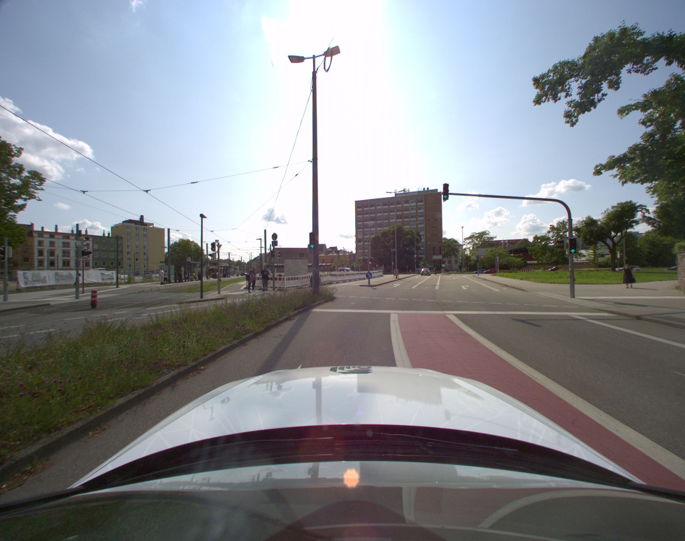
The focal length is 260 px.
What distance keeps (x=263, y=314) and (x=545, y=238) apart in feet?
315

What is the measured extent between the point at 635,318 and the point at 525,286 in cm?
1350

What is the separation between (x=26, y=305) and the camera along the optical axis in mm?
12110

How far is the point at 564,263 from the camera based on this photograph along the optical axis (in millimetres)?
79786

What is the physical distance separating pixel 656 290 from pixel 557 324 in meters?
14.0

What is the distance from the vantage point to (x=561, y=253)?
78221mm

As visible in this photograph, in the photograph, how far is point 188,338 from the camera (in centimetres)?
456

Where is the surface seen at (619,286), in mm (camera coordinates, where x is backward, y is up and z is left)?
(-17564, -1201, -18626)

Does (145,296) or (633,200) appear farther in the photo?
(633,200)

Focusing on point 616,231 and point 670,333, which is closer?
point 670,333

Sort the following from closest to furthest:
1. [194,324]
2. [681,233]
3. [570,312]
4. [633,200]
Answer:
[194,324]
[570,312]
[681,233]
[633,200]

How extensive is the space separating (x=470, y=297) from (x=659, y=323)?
6.71 metres

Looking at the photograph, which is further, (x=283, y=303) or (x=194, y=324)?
(x=283, y=303)

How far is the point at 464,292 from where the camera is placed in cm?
1657

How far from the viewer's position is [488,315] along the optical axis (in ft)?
27.8

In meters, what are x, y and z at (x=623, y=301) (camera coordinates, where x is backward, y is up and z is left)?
(-11.50, -1.43, -12.38)

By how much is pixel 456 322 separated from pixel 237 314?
6.05 m

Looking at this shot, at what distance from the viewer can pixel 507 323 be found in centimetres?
723

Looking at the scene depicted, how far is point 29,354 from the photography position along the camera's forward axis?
9.80 ft

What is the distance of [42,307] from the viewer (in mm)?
12398

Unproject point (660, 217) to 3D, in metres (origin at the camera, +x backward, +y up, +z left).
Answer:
(-11.32, 2.24, -13.84)

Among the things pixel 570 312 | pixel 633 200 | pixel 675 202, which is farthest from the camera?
pixel 633 200

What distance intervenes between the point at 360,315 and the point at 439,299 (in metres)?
6.24
